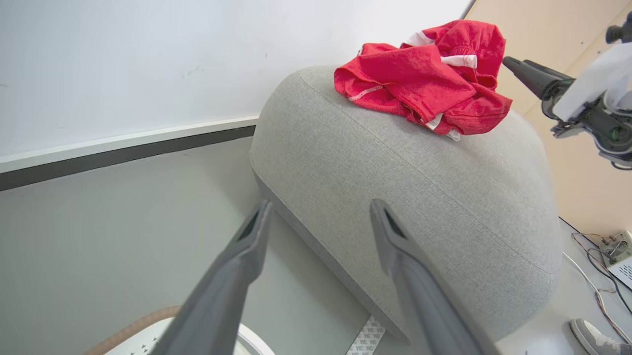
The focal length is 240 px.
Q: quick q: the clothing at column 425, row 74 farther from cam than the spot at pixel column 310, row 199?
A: no
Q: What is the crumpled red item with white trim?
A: A piece of clothing
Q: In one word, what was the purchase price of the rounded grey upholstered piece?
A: Unknown
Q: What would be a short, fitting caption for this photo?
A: Robot gripper facing a garment on a grey seat
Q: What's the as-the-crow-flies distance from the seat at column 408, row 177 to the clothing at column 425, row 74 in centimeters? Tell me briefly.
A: Around 15.6 cm, point to point.
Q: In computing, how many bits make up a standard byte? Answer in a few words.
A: Eight bits
